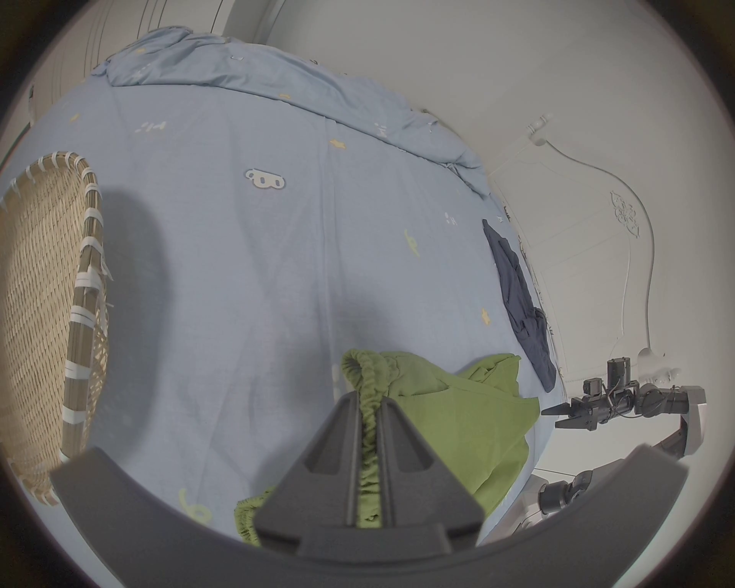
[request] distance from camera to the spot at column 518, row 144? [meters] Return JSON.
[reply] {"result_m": 0.809}
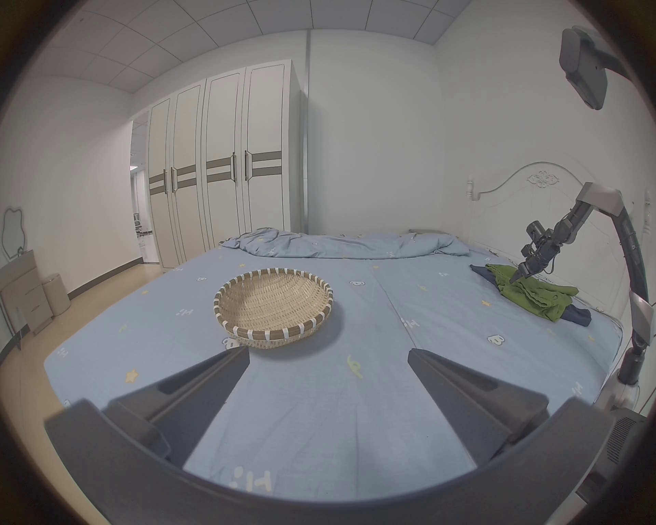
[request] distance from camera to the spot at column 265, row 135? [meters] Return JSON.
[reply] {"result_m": 1.136}
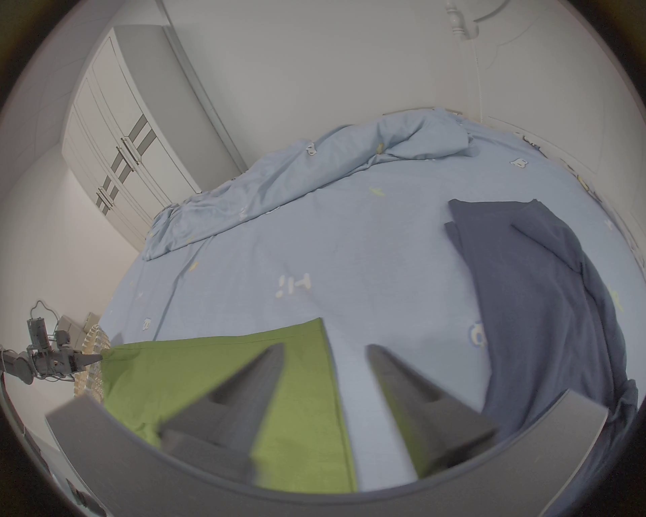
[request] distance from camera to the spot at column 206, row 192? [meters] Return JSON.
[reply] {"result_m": 0.756}
